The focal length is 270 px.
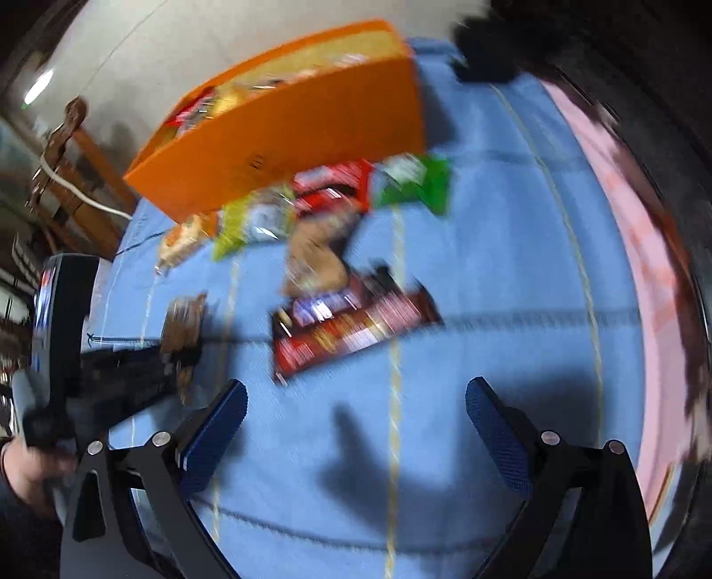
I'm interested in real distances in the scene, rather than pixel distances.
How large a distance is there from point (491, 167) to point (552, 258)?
0.094m

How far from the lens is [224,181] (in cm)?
22.9

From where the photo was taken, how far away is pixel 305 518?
0.433 feet

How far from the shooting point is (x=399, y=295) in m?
0.169

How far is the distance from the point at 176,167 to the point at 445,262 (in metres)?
0.258

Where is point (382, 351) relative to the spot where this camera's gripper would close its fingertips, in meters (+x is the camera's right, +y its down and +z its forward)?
(0.014, -0.007, 0.033)

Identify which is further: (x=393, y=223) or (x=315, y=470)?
(x=393, y=223)

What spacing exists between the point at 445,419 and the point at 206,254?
0.819 ft

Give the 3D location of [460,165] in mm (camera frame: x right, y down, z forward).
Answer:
(86, -114, 200)

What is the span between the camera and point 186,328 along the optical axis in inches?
7.67

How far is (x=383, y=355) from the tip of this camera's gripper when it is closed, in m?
0.035

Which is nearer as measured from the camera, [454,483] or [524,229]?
[454,483]

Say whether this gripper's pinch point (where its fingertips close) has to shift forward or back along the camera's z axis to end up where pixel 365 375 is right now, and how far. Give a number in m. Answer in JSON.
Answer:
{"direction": "forward", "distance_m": 0.030}

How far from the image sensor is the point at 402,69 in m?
0.143

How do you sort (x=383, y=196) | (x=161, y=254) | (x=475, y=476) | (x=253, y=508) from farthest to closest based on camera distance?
(x=161, y=254) > (x=383, y=196) > (x=253, y=508) > (x=475, y=476)

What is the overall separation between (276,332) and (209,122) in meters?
0.183

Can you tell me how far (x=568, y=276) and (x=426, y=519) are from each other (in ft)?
0.577

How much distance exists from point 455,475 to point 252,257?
0.718 ft

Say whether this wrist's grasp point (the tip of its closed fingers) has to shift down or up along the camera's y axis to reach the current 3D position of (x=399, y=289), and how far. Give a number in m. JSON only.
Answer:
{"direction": "up", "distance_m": 0.044}

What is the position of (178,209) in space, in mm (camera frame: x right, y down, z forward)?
(-205, -106, 253)

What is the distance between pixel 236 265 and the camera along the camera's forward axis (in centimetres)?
22.2

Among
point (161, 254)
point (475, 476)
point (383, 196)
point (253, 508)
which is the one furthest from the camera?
point (161, 254)

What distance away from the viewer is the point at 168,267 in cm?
25.4

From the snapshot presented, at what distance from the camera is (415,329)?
161mm

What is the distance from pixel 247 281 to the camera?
21.2 cm

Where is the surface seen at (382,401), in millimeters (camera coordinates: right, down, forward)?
(14, 57, 151)

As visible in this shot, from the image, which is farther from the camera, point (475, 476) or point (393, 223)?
point (393, 223)
